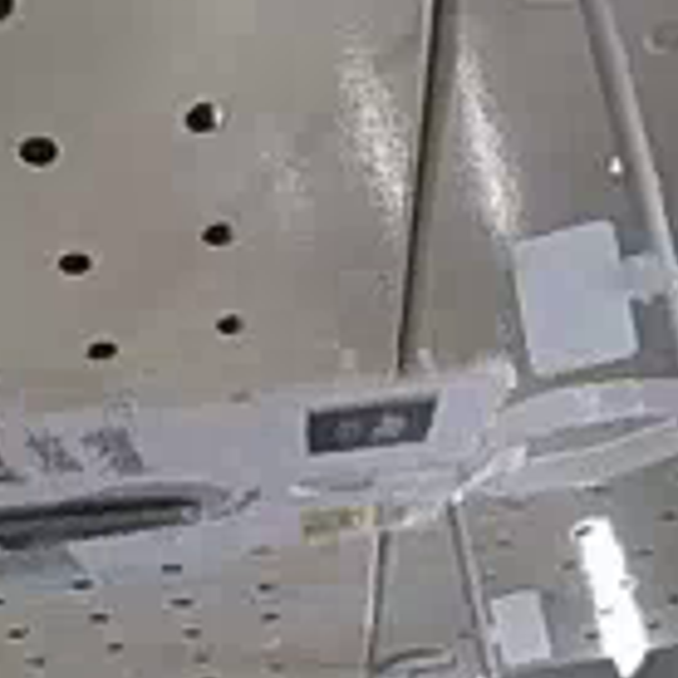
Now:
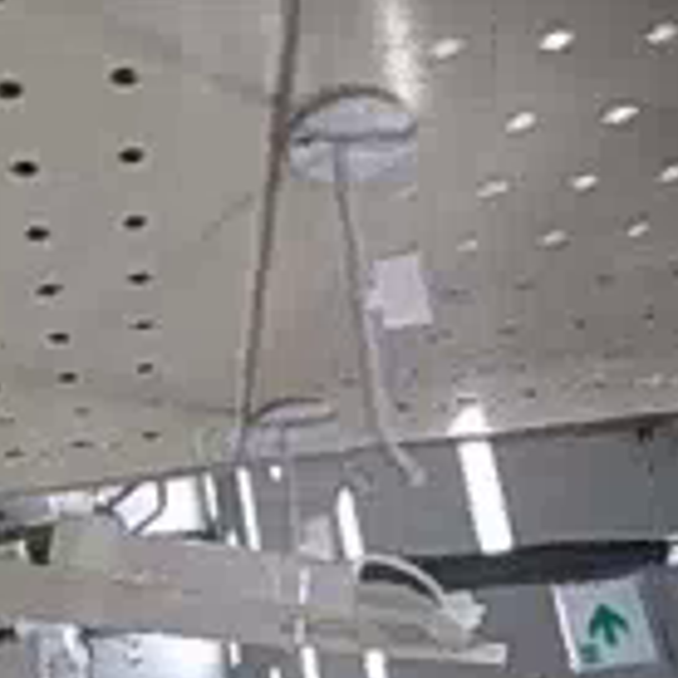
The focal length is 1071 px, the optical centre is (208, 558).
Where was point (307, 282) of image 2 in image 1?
[423, 573]
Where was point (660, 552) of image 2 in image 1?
out of view
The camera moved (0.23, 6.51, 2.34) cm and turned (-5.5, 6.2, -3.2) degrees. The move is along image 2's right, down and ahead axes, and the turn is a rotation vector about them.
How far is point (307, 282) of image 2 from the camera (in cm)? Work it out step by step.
Match in image 1: (423, 573)
Lens distortion: small
Without the rotation = (423, 573) rotated by (5.5, -6.2, 3.2) degrees = (307, 479)
Disparity in y = 479 - 282 = 197 px
Pixels from centre = 479 - 558 = -79 px
Depth = (focal length × move down - pixels from centre × move ahead) / disparity = (1071 × 6.51 - (-79) × 2.34) / 197 = (6972.21 - (-184.86)) / 197 = 7157.07 / 197 = 36.3 cm
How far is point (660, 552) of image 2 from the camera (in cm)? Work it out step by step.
Match in image 1: out of view, so can't triangulate
Depth by eye ≈ 45.8 cm
